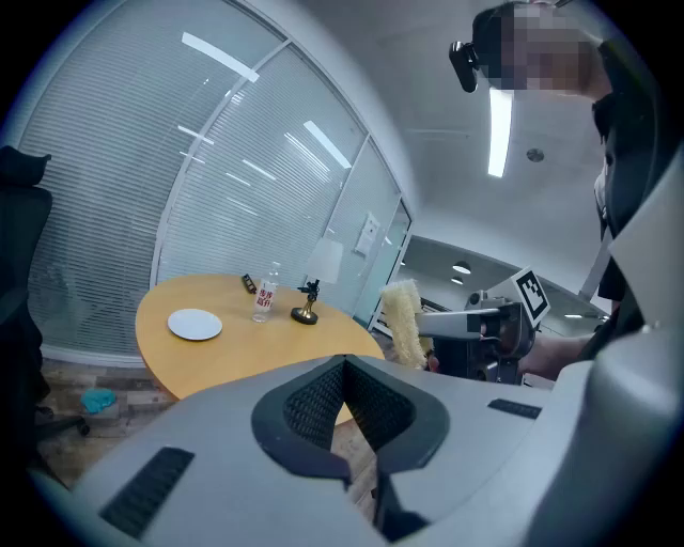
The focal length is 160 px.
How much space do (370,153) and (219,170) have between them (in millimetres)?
1395

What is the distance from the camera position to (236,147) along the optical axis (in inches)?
26.52

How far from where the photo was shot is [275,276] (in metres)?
0.53

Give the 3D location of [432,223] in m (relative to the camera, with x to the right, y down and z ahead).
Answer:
(1.566, -0.856, 2.524)

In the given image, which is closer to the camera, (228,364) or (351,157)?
(228,364)

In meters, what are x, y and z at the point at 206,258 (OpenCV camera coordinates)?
(-0.770, -0.086, 0.764)

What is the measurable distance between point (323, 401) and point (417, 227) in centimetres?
302.3

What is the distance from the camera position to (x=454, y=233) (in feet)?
7.66

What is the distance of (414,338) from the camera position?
0.14 meters

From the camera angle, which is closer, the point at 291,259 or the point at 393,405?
the point at 393,405

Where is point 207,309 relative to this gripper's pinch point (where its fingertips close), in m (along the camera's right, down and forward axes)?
(-0.464, 0.070, 0.342)

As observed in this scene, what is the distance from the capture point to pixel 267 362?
361 mm

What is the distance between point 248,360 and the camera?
0.34 metres

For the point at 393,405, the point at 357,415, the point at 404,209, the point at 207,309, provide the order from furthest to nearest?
the point at 404,209 → the point at 207,309 → the point at 357,415 → the point at 393,405

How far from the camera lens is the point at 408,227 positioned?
106.84 inches

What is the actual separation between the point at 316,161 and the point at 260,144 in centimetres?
43.9

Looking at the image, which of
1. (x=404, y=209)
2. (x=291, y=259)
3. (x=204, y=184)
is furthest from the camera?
(x=404, y=209)

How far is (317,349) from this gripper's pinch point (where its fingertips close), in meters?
0.46

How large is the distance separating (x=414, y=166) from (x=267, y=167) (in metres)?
2.25

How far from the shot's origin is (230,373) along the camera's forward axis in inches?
10.80

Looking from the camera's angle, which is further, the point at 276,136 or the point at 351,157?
the point at 351,157

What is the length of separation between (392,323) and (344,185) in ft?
4.73

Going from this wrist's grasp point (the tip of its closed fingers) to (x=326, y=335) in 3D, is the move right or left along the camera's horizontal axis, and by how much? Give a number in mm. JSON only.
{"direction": "left", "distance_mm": 71}

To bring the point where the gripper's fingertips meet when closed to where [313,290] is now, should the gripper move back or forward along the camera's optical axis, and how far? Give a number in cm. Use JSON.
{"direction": "forward", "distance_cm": 59.9}

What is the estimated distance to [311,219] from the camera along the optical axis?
4.022ft

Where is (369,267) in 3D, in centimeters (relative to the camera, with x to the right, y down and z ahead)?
(37.3, -7.5, 217.7)

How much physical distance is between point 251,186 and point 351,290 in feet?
5.12
